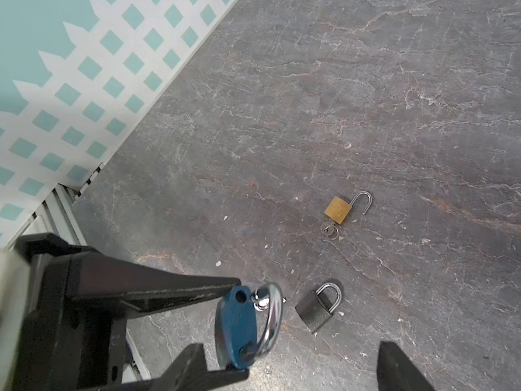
Operator: Would an arrow drawn from the gripper pointing toward the brass padlock @ (338, 209) aim to the right or left?
Robot: right
Operator: From the wrist camera's view, if the gripper slides left, is it moving toward or away from the brass padlock @ (338, 209)?
Robot: away from
